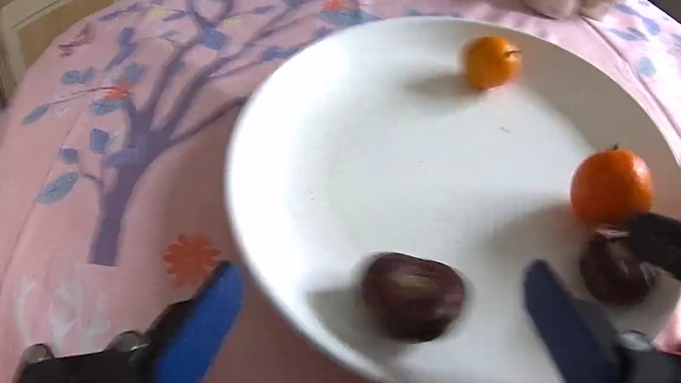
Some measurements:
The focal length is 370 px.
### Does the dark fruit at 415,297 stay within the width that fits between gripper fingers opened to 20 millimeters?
No.

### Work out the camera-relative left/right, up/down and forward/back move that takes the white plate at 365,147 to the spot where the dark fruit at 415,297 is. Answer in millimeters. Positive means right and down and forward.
[22, 59, -86]

